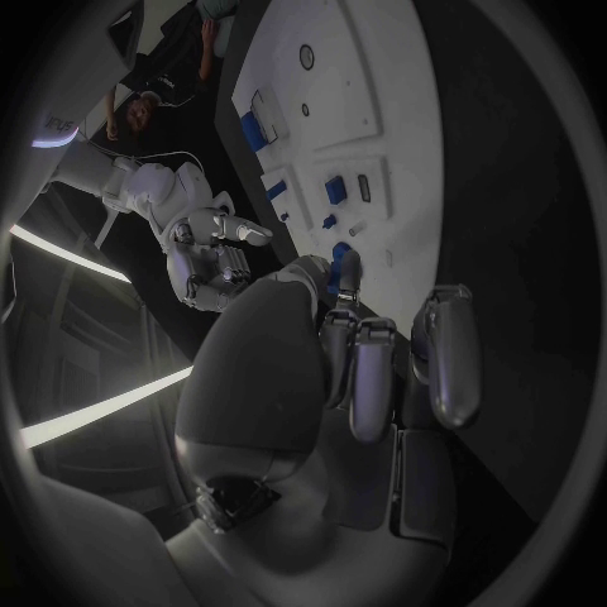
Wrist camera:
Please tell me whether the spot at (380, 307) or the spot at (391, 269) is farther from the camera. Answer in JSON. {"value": "spot at (380, 307)"}
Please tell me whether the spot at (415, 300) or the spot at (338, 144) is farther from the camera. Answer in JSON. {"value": "spot at (415, 300)"}
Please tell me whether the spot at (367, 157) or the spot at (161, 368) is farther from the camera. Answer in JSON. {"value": "spot at (161, 368)"}
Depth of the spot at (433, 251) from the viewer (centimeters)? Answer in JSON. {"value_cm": 13.3}
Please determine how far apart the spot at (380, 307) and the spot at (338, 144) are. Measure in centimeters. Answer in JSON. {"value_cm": 20.2}
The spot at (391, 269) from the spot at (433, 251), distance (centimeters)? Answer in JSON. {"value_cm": 6.9}
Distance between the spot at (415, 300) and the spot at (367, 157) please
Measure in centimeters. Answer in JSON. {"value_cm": 14.2}
